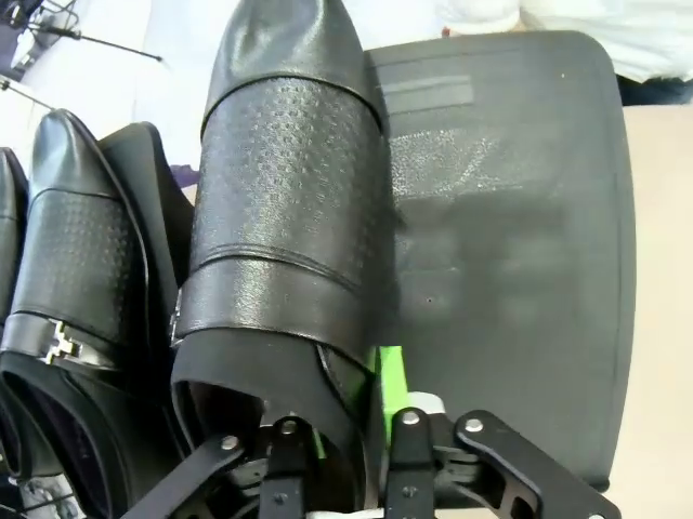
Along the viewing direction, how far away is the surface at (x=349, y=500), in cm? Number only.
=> 10.5
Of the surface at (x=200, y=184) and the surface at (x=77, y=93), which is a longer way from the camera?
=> surface at (x=77, y=93)
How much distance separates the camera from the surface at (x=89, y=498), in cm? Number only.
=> 16.9
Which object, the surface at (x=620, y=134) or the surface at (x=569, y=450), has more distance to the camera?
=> surface at (x=569, y=450)
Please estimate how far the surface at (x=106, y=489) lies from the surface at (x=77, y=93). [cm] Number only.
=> 248.4
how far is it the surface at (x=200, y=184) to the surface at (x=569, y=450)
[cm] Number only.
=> 22.6
